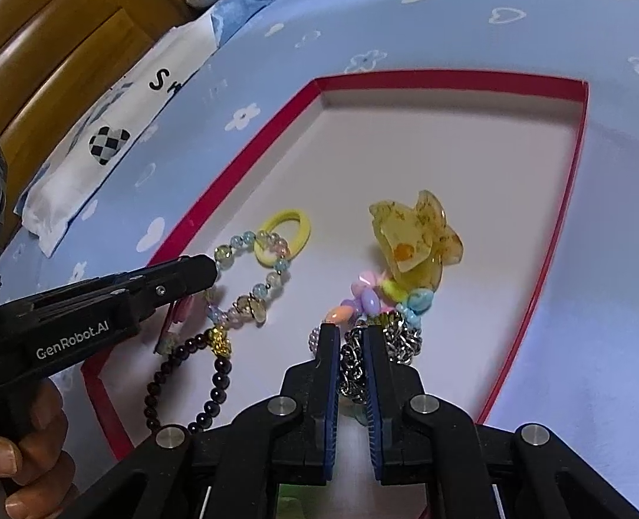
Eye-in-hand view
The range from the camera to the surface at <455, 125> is 198mm.
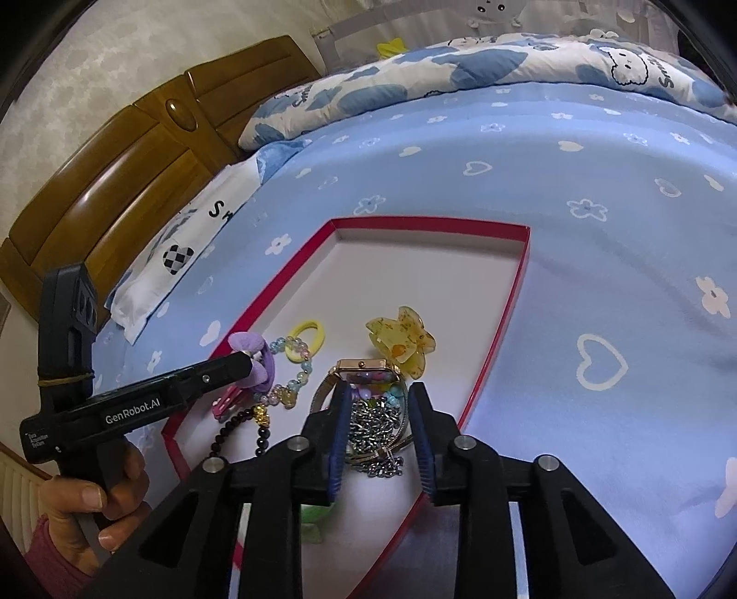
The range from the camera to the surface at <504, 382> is 147mm.
